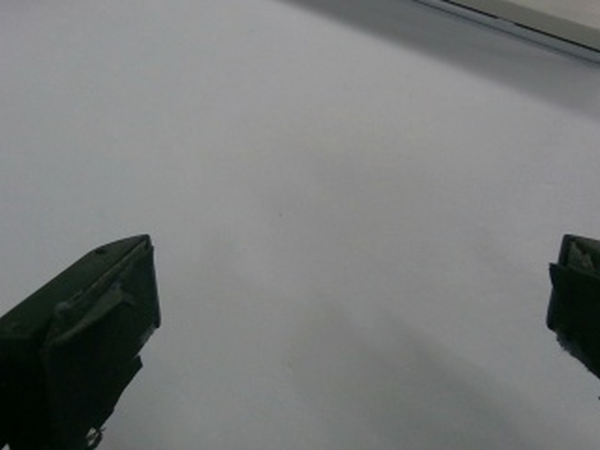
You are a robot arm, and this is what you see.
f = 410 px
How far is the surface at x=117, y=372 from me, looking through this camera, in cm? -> Its depth is about 7.3 centimetres.
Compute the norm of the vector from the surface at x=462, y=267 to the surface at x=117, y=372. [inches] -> Around 4.6 inches.
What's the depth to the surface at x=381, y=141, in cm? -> I'd estimate 18.3 centimetres.
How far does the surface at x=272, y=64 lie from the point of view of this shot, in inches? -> I'd estimate 8.7 inches.
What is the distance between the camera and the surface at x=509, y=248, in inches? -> About 5.8 inches from the camera.
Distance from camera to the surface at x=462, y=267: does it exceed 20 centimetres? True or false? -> False.
